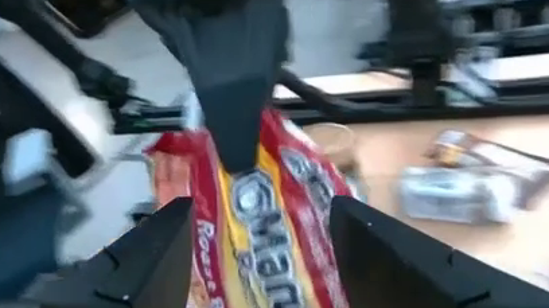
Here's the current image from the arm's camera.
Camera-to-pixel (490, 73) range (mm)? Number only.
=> 693
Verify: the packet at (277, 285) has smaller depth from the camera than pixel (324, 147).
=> yep
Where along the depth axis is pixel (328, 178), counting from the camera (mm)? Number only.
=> 170
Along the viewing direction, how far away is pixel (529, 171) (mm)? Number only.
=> 513
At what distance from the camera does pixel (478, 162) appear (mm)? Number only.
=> 527
